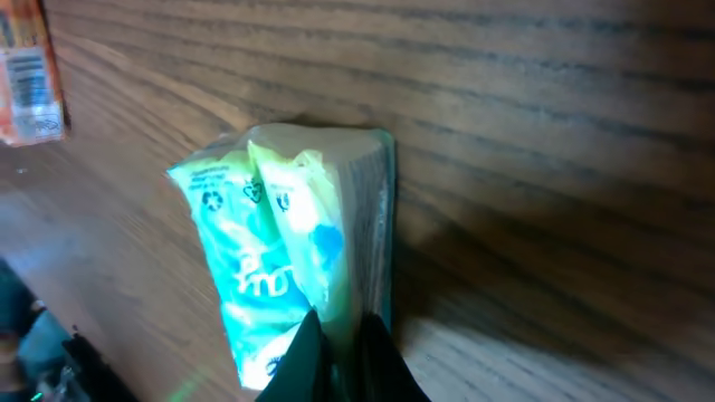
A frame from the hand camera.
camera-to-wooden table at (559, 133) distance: 6.1 centimetres
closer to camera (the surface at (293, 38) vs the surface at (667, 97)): The surface at (667, 97)
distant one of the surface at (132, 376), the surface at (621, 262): The surface at (132, 376)
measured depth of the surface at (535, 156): 6.5 centimetres
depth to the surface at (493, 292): 8.1 centimetres
